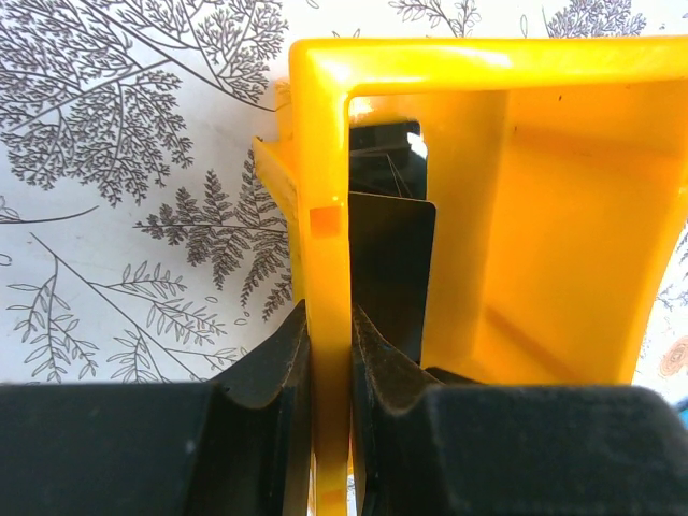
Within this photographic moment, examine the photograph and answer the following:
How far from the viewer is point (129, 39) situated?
128 mm

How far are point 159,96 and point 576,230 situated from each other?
0.155 meters

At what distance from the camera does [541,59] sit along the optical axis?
0.088 meters

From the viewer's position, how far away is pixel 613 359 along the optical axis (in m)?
0.151

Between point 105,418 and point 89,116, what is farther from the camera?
point 89,116

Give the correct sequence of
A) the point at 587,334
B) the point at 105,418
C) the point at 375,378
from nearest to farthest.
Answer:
the point at 105,418
the point at 375,378
the point at 587,334

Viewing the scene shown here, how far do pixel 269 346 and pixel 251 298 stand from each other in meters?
0.080

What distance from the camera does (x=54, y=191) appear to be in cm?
13.6

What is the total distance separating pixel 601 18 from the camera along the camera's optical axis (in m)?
0.186

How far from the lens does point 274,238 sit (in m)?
0.171

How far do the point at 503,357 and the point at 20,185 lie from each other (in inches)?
8.33

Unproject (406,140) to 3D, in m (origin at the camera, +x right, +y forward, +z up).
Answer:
(0.027, 0.162, 0.047)

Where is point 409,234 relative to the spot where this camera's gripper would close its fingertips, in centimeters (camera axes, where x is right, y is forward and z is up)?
(3.2, 2.5, 2.9)

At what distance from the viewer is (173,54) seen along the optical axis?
5.25 inches

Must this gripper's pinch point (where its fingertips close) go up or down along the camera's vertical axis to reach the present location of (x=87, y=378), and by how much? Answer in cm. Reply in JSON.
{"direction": "down", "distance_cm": 2.8}

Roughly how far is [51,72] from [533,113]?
0.169 metres

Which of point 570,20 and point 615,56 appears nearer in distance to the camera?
point 615,56

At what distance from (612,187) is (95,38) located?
171mm

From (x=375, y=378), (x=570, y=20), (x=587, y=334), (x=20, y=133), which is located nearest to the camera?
(x=375, y=378)

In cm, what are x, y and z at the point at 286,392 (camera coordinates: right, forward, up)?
(-0.8, 7.2, -2.2)

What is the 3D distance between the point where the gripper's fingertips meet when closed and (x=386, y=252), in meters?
0.040

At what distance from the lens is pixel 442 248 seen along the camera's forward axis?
0.197m

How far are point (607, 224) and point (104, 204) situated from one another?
17.3 centimetres

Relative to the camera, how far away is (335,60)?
0.250 ft

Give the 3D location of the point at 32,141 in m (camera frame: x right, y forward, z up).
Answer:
(-0.094, 0.129, 0.037)

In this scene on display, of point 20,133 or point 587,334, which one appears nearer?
point 20,133

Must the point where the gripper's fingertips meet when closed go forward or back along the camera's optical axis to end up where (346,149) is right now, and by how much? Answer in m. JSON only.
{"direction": "back", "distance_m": 0.065}
